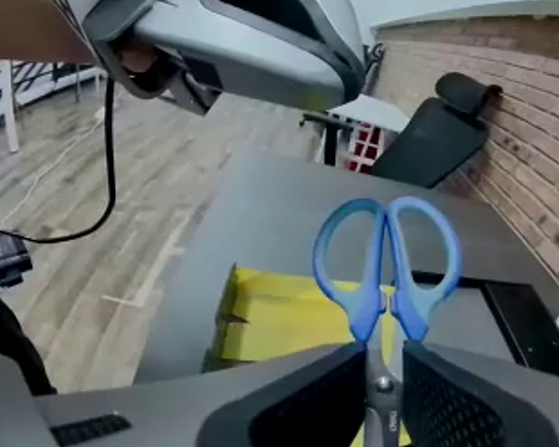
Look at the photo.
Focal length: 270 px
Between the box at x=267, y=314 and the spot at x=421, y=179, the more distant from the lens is the spot at x=421, y=179.
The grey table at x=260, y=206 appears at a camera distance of 20.2 in.
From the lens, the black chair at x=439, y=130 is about 33.2 in away.
